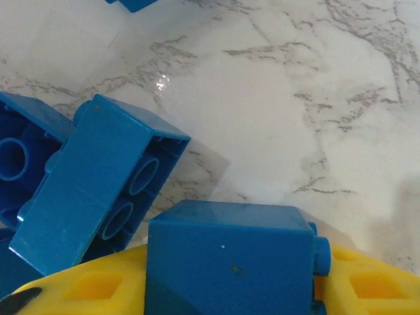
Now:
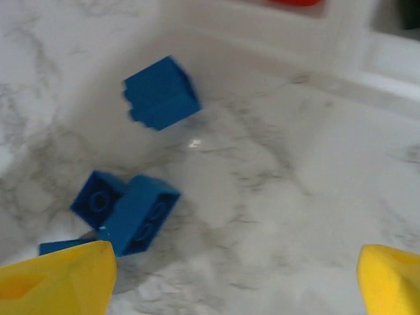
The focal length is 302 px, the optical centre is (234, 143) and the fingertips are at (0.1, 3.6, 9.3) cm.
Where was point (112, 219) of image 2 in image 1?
[39, 200]
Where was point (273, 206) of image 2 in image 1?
[385, 161]
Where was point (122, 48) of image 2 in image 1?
out of view
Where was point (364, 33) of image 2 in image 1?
out of view
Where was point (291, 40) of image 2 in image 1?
out of view
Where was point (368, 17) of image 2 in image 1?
out of view
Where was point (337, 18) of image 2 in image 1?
out of view
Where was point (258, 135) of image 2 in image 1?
[348, 17]
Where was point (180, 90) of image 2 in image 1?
out of view
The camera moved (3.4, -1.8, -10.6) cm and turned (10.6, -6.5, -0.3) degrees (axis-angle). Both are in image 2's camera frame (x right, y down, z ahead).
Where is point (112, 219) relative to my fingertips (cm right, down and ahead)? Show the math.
In image 1: (39, 200)
Lens distortion: small
Corrected for the turn = (39, 200) rotated by (-10.6, 6.5, 0.3) degrees = (76, 254)
Shift in x = 76 - 112 = -36 px
Pixels from centre = 76 - 234 = -158 px
Depth = (focal length × move right - pixels from centre × move ahead) / shift = (302 × 3.4 - (-158) × (-10.6)) / (-36) = (1026.8 - 1674.8) / (-36) = -648 / (-36) = 18.0 cm
Right of the camera ≈ -7.4 cm
Down from the camera ≈ 4.7 cm
Offset = (right, down, depth) - fingertips = (-7.4, 4.7, 18.0) - (0.1, 3.6, 9.3) = (-7.5, 1.1, 8.7) cm
Between the fingers? no
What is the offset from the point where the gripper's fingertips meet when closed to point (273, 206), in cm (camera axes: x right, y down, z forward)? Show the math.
In image 1: (385, 161)
Lens distortion: small
Corrected for the turn = (385, 161) rotated by (-10.6, 6.5, 0.3) degrees = (436, 223)
Shift in x = 436 - 273 = 163 px
Pixels from centre = 436 - 234 = 202 px
Depth = (focal length × move right - pixels from centre × move ahead) / shift = (302 × 3.4 - 202 × (-10.6)) / 163 = (1026.8 - (-2141.2)) / 163 = 3168 / 163 = 19.4 cm
Right of the camera = (x - centre x) × depth / focal length = (273 - 234) × 19.4 / 302 = 2.5 cm
Down from the camera = (y - centre y) × depth / focal length = (206 - 143) × 19.4 / 302 = 4.0 cm
Offset = (right, down, depth) - fingertips = (2.5, 4.0, 19.4) - (0.1, 3.6, 9.3) = (2.4, 0.4, 10.1) cm
Between the fingers? no
